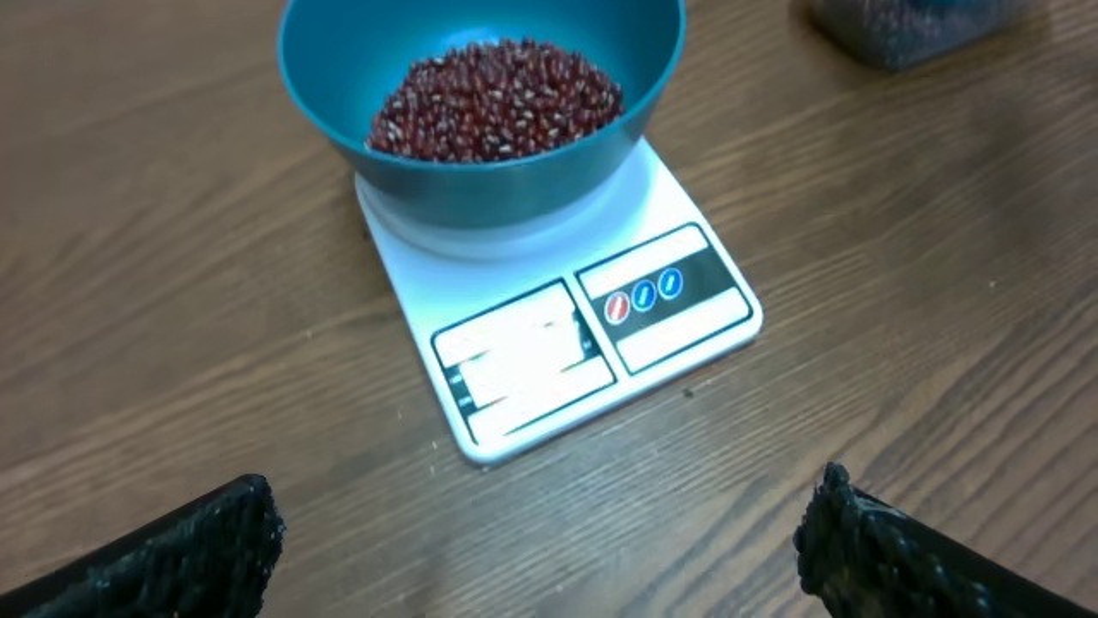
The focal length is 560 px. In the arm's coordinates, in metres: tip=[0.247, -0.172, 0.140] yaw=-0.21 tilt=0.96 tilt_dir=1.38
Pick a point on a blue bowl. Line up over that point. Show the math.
Blue bowl: pixel (500, 191)
Going straight down, the gripper lands at: (553, 570)
Error right in the image ≈ -0.020 m
Error up in the image ≈ 0.123 m
Image right, in the arm's axes = (cos(yaw), sin(yaw)) = (cos(-0.21), sin(-0.21)) = (0.978, -0.208)
Image up, in the arm's axes = (-sin(yaw), cos(yaw)) = (0.208, 0.978)
Move = error right × image right + error up × image up = -0.020 × (0.978, -0.208) + 0.123 × (0.208, 0.978) = (0.006, 0.124) m
Target = tip + move = (0.247, -0.172) + (0.006, 0.124) = (0.253, -0.048) m
Length of the move = √(0.006² + 0.124²) = 0.124 m
Lined up before moving (within 0.02 m)? 0.124 ≥ 0.02, so no
